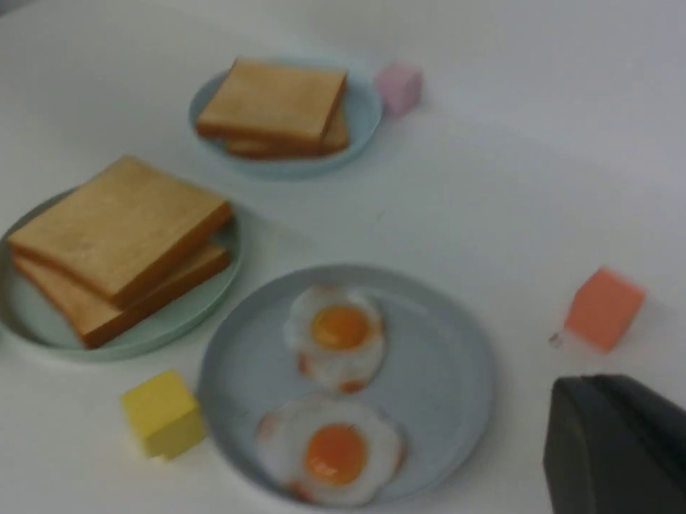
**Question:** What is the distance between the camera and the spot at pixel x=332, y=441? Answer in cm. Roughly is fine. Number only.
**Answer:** 38

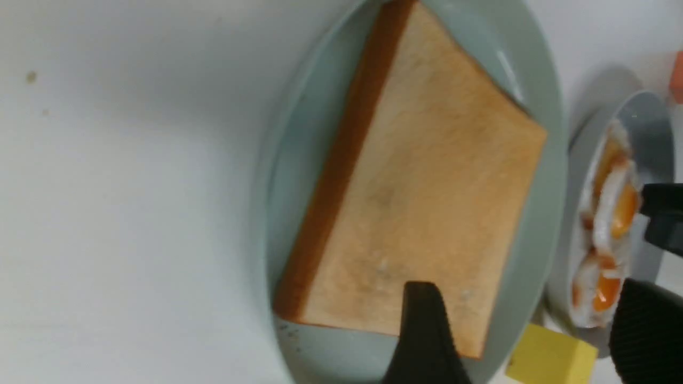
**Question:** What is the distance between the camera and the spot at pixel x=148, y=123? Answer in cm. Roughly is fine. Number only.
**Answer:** 13

